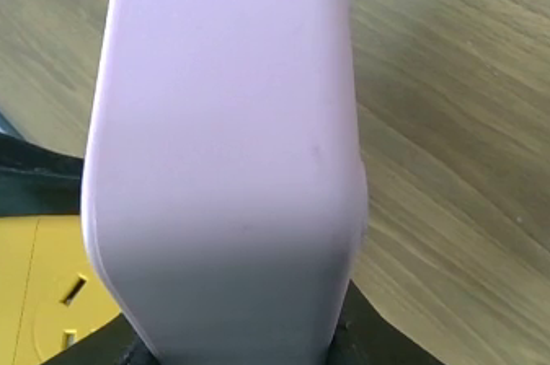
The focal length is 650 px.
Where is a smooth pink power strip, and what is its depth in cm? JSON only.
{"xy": [222, 211], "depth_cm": 6.5}
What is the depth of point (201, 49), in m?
0.073
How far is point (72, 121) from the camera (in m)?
0.468
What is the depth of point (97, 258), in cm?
6.8
